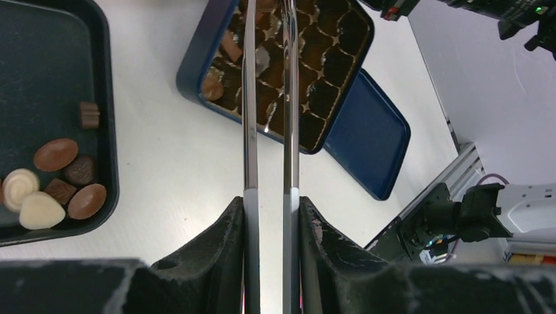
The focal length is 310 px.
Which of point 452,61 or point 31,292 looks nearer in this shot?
point 31,292

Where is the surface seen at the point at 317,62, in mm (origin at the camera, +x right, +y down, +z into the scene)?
(48, -115, 379)

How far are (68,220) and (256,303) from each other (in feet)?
0.808

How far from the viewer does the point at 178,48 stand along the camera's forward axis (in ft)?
1.237

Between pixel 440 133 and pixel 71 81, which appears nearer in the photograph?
pixel 71 81

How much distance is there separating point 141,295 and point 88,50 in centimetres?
35.9

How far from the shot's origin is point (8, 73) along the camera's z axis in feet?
0.915

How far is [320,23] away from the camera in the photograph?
14.52 inches

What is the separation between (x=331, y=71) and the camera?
1.242ft

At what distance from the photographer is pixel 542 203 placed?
441mm

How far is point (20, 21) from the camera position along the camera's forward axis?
29.0 centimetres

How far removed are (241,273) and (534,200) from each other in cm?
52.2

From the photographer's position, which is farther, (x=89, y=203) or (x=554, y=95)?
(x=554, y=95)

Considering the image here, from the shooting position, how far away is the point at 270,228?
412 millimetres

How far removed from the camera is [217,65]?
35.7 centimetres

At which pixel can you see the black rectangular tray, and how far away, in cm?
(107, 131), 29.9 cm

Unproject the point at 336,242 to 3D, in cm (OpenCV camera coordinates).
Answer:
(1.6, 2.4, 8.7)

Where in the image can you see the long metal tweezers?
(249, 95)

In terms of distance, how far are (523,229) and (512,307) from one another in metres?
0.563
